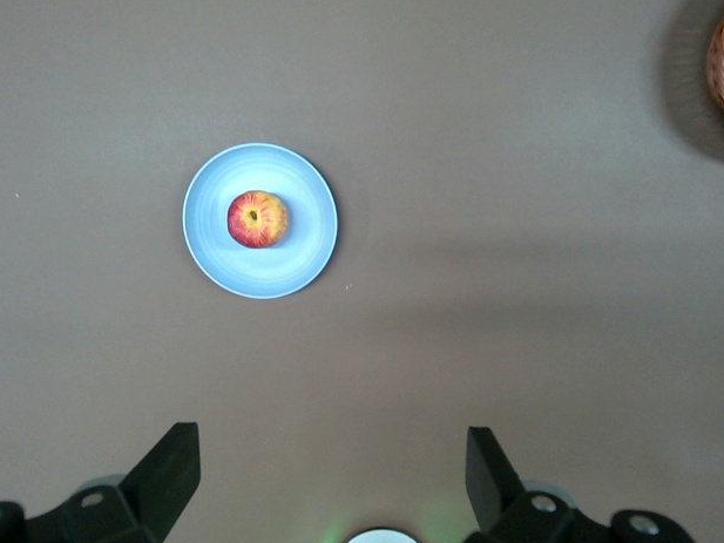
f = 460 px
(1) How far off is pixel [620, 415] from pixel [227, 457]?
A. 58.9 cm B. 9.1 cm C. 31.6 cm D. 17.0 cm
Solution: A
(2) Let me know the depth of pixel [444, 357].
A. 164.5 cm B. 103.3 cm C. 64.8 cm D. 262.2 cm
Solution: C
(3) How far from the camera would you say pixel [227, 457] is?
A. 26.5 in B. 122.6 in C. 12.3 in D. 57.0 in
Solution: A
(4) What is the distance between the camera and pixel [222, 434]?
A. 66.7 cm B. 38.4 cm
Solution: A
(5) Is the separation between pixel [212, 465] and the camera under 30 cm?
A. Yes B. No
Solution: B
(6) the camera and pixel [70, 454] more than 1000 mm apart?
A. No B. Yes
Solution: A
